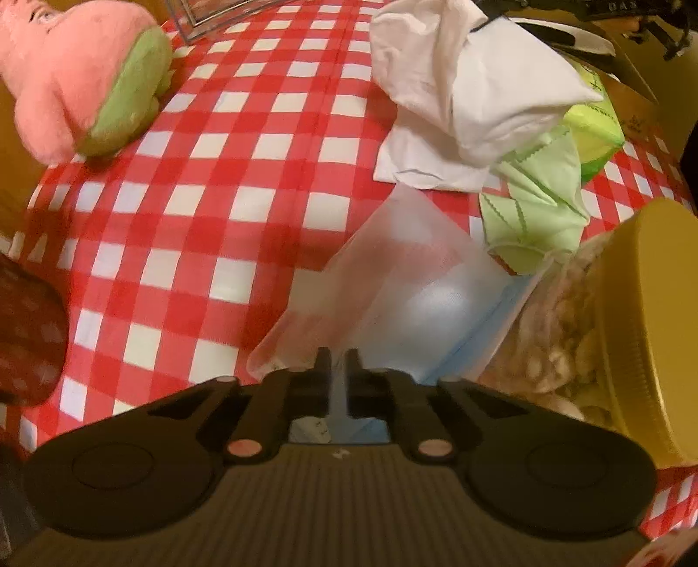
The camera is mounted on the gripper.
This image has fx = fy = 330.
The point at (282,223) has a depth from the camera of 0.210 meters.
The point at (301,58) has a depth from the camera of 0.278 meters.
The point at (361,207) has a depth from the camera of 0.213 meters.
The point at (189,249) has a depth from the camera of 0.204 meters.
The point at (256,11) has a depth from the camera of 0.320 meters.
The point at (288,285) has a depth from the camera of 0.196 meters.
